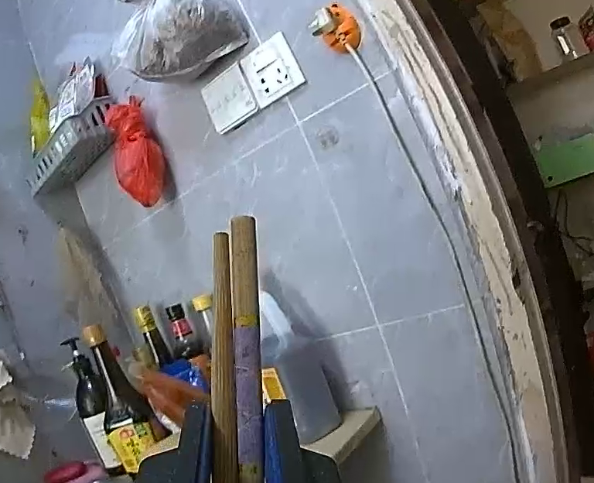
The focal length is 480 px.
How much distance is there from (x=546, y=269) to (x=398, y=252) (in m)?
0.844

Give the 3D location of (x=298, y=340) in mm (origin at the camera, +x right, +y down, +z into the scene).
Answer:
(4, 135, 645)

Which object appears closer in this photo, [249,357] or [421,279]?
[249,357]

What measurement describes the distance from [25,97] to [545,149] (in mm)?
1583

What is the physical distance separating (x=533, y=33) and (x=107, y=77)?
1.582 meters

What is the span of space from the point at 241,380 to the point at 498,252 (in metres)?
0.509

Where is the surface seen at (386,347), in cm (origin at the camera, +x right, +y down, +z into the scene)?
(12.7, 14.4, 64.5)

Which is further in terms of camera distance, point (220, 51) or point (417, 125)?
point (220, 51)

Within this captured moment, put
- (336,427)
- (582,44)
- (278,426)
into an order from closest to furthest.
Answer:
(278,426), (336,427), (582,44)

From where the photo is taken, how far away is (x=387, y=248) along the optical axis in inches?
24.37

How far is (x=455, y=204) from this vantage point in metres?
0.568

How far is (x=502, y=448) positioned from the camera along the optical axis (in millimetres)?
567

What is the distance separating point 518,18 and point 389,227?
154.3cm

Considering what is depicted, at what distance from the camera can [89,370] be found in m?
0.767

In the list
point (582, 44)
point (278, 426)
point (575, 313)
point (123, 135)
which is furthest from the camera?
point (582, 44)

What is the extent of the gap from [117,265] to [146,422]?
1.284 ft

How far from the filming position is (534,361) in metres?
0.544

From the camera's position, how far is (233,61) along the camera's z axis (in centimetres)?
68.1

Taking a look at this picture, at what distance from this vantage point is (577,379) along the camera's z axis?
119.6 centimetres

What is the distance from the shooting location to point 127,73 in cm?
82.5

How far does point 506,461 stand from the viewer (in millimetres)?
564

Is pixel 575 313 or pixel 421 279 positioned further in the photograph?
pixel 575 313

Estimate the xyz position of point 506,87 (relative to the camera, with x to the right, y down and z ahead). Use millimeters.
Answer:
(807, -596, 1627)
